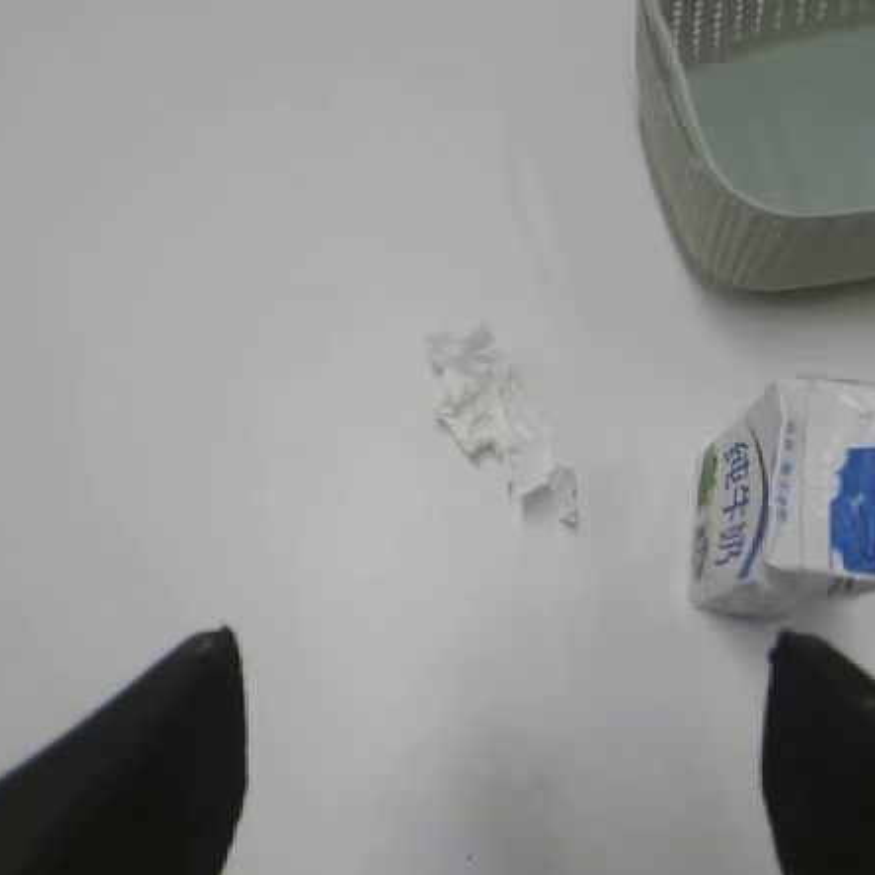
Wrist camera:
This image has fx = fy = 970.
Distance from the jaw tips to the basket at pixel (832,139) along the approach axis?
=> About 37.6 cm, forward only.
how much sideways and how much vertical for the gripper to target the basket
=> 15.7 cm right and 4.7 cm up in the tool frame.
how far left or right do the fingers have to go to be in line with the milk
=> It comes to 9.3 cm right.
